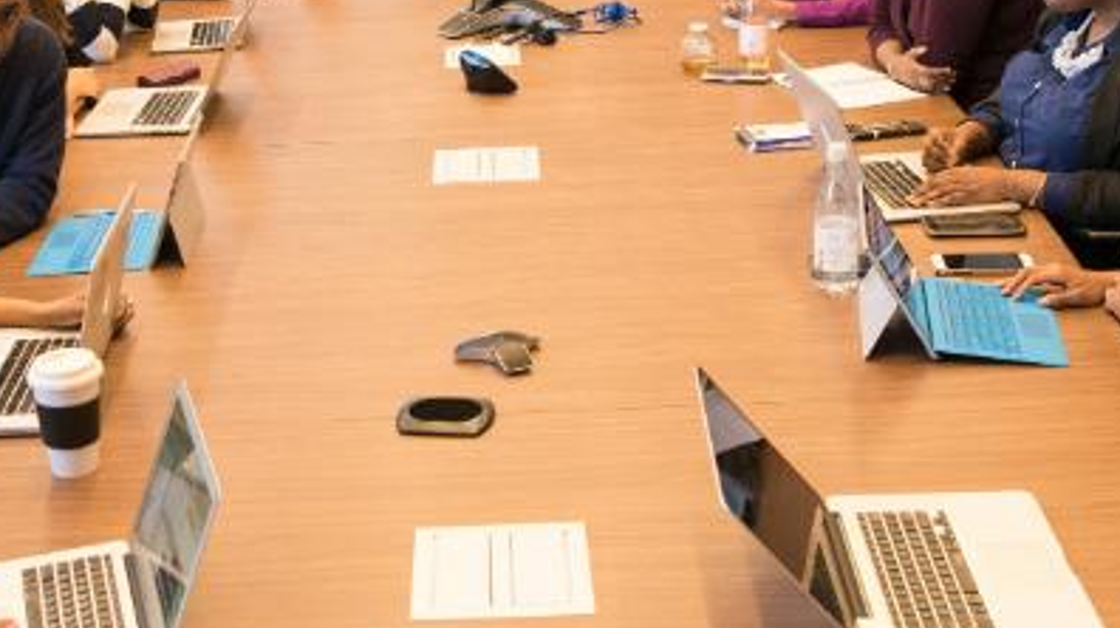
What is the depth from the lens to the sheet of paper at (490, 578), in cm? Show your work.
Opposite edges: (409, 575), (593, 569)
Real size across the line of sight ≈ 21.3 cm
Size in pixels = √((593 − 409)² + (575 − 569)²) = 184 px
Focal length ≈ 1820 px
Depth = focal length × real size / size in pixels = 1820 × 21.3 / 184 = 210.7 cm
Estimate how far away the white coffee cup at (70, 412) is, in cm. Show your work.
Opposite edges: (56, 348), (87, 474)
Real size across the line of sight ≈ 16.9 cm
Size in pixels = √((87 − 56)² + (474 − 348)²) = 130 px
Depth = focal length × real size / size in pixels = 1820 × 16.9 / 130 = 236.6 cm
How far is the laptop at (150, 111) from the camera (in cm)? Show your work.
Opposite edges: (82, 117), (206, 110)
Real size across the line of sight ≈ 28.4 cm
Size in pixels = √((206 − 82)² + (117 − 110)²) = 124 px
Depth = focal length × real size / size in pixels = 1820 × 28.4 / 124 = 416.8 cm
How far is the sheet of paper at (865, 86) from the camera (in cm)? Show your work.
Opposite edges: (805, 72), (925, 95)
Real size across the line of sight ≈ 27.5 cm
Size in pixels = √((925 − 805)² + (95 − 72)²) = 122 px
Depth = focal length × real size / size in pixels = 1820 × 27.5 / 122 = 410.2 cm
